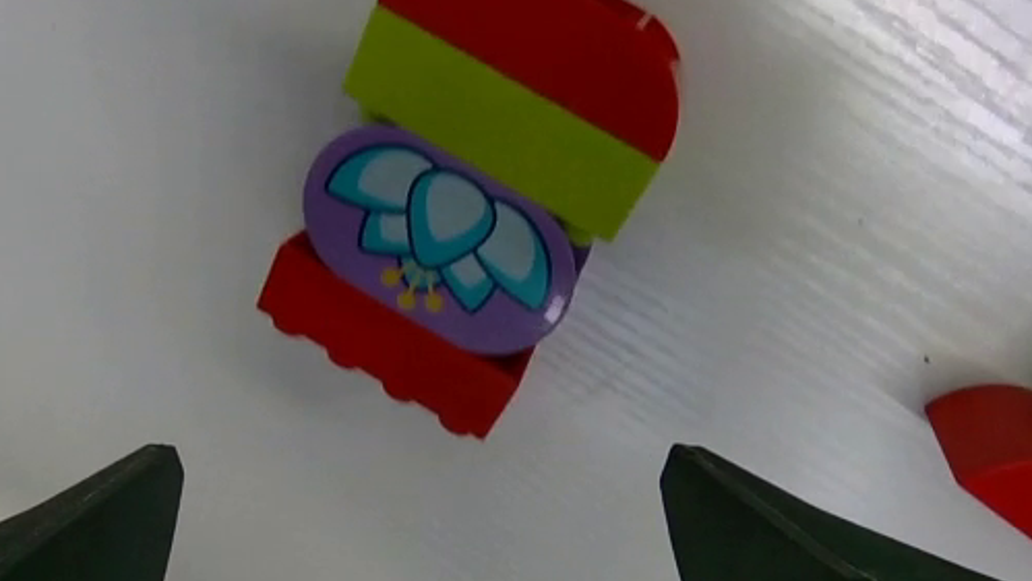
In image coordinates, must the purple flower-printed brick near 408,224 move up or down to reach the yellow-green brick near 412,79?
Up
Does the yellow-green brick near 412,79 stay within the width that fits between gripper fingers opened to 3 centimeters? Yes or no?
Yes
